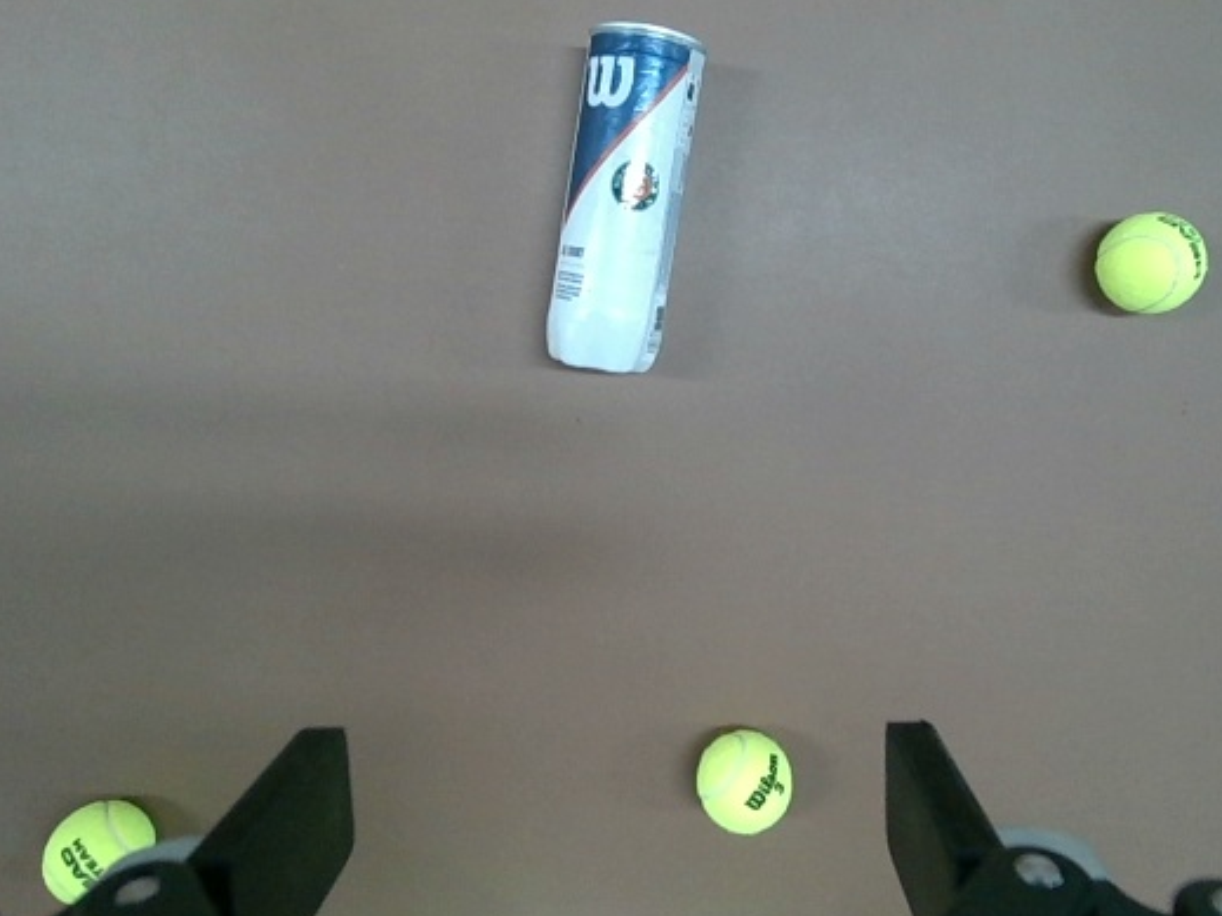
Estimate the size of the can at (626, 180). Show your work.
True span ≈ 20.8 cm
Edge pixels: (598, 368), (650, 25)
Apparent span = √((650 - 598)² + (368 - 25)²) = 347 px
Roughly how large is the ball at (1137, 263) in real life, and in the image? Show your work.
True span ≈ 6.8 cm
Edge pixels: (1096, 263), (1206, 263)
Apparent span = 1206 - 1096 = 110 px
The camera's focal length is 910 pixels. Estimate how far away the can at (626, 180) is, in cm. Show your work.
Depth = focal length · true span / apparent span = 910 · 20.8 / 347 = 54.5 cm
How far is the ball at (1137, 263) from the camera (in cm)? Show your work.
Depth = focal length · true span / apparent span = 910 · 6.8 / 110 = 56.3 cm
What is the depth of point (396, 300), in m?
0.63
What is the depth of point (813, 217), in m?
0.62
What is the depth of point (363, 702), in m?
0.67
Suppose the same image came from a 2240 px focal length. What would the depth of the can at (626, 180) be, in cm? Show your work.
Depth = focal length · true span / apparent span = 2240 · 20.8 / 347 = 134.3 cm
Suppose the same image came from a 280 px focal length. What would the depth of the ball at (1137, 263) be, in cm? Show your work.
Depth = focal length · true span / apparent span = 280 · 6.8 / 110 = 17.3 cm
